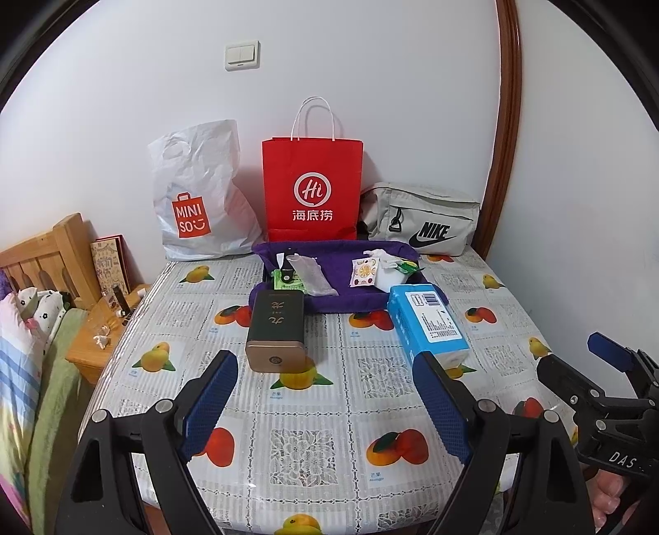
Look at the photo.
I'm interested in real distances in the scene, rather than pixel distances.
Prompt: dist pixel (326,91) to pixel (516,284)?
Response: Somewhere around 0.812 meters.

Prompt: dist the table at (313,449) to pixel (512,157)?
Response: Somewhere around 0.937 meters.

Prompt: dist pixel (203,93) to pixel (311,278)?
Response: Somewhere around 0.582 meters.

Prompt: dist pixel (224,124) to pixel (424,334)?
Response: Somewhere around 0.535 meters.

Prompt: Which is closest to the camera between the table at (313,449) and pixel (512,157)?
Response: The table at (313,449).

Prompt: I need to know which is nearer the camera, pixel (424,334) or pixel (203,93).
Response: pixel (424,334)

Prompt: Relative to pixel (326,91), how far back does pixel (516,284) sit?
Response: 0.143 meters.

